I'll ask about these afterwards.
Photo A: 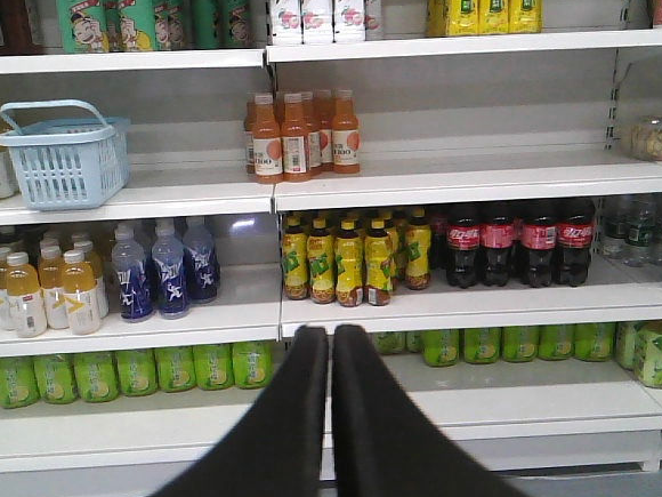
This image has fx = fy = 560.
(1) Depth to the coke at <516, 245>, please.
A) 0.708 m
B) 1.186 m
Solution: B
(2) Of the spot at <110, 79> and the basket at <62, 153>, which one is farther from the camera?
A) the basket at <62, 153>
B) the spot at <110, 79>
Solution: B
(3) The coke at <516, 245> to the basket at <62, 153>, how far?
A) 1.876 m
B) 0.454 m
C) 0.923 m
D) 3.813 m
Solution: C
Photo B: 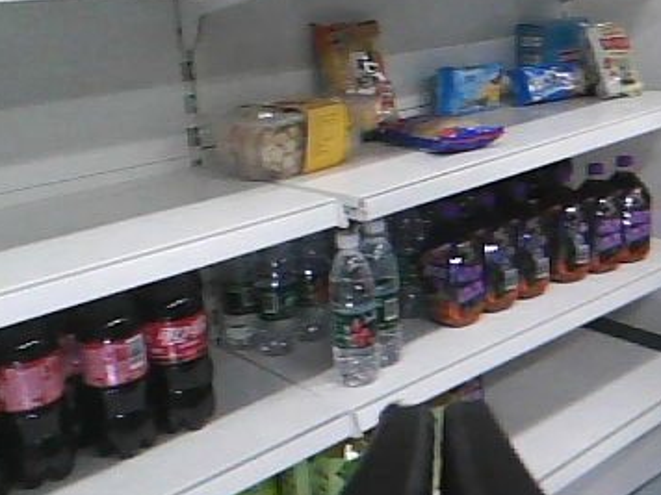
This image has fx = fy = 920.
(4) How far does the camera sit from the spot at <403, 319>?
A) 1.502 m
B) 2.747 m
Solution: A
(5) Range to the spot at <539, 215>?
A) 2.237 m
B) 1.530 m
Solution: B
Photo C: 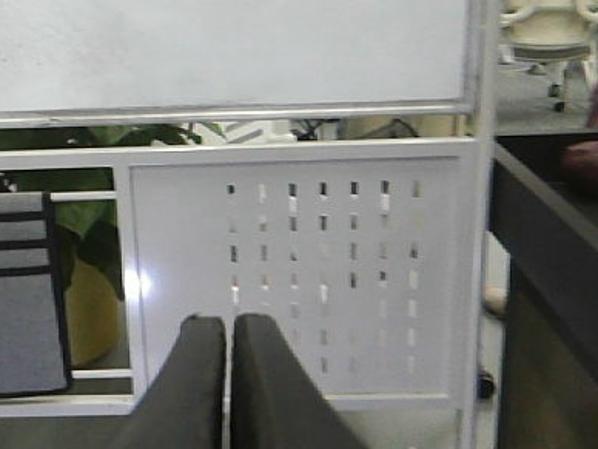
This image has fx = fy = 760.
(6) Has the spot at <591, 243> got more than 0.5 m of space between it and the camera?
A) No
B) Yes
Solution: B
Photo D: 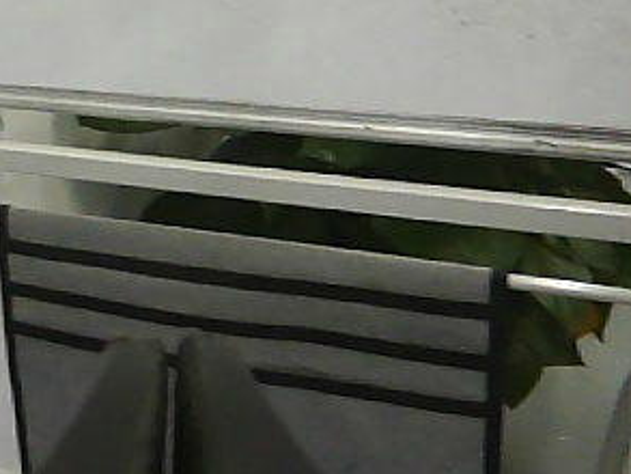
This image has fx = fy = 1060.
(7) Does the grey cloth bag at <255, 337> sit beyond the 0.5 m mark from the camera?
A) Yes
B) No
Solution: A
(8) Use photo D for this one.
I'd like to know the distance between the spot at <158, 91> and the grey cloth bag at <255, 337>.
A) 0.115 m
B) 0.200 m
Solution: B
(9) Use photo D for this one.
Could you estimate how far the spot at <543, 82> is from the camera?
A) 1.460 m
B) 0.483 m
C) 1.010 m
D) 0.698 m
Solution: D
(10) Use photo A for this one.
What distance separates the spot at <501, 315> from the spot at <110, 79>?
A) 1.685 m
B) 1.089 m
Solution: B
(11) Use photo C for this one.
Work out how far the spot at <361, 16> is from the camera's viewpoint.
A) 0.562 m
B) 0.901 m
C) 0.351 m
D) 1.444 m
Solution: B
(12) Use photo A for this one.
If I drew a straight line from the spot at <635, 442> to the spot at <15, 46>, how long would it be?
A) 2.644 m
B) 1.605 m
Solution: B
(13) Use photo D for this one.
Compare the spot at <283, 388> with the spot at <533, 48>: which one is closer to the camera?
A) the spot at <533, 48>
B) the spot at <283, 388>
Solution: A
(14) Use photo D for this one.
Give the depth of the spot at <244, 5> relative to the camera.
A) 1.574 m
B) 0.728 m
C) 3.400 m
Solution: B
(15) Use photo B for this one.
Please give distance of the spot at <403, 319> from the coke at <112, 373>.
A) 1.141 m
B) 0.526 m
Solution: B
